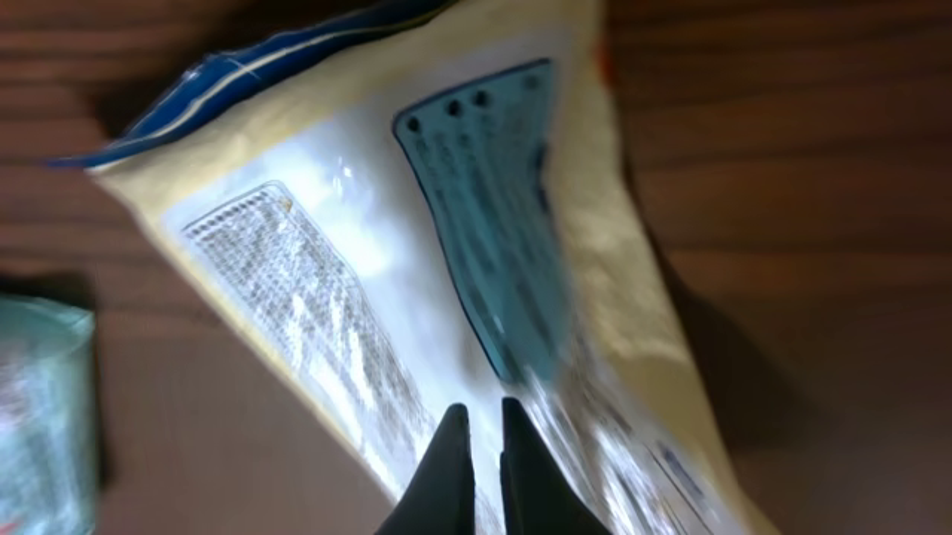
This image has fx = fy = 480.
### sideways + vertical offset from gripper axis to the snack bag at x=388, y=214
0.023 metres to the left, 0.028 metres up

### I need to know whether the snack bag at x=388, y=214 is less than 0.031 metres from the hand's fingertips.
No

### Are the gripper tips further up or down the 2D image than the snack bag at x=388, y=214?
Down

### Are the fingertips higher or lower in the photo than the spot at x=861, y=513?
Higher

